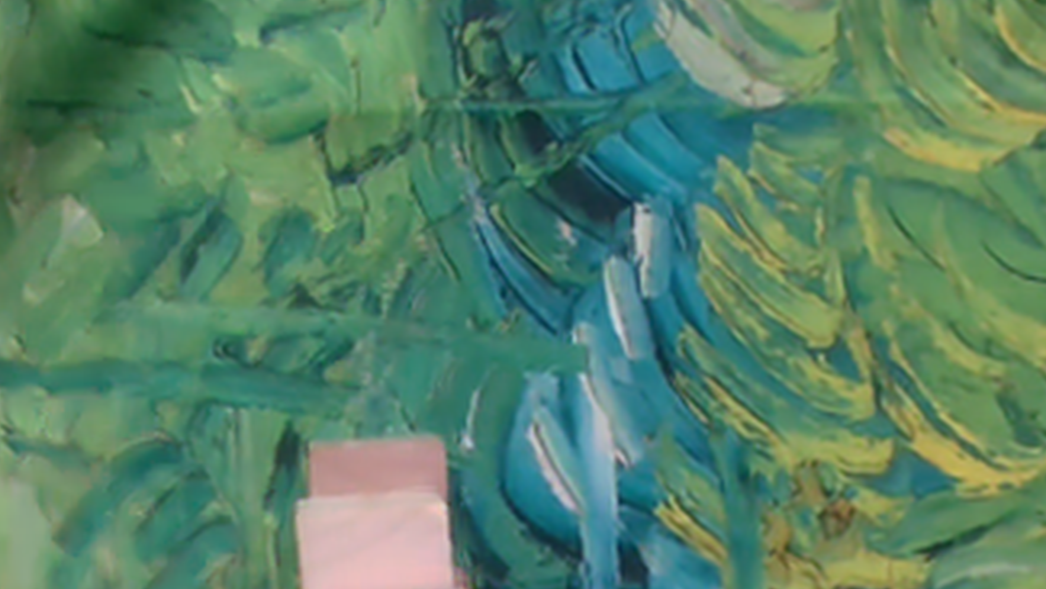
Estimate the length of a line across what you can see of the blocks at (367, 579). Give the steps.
True size ≈ 3.1 cm
Opposite edges: (299, 585), (460, 573)
Size in the image = sqrt((460 - 299)^2 + (585 - 573)^2) = 161 px
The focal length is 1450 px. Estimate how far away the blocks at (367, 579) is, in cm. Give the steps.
Depth = focal length * true size / size in the image = 1450 * 3.1 / 161 = 27.9 cm
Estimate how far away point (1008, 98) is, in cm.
36.5
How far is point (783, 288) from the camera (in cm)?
35.8
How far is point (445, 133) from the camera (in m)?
0.353
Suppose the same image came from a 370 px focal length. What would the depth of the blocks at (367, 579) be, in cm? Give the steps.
Depth = focal length * true size / size in the image = 370 * 3.1 / 161 = 7.1 cm
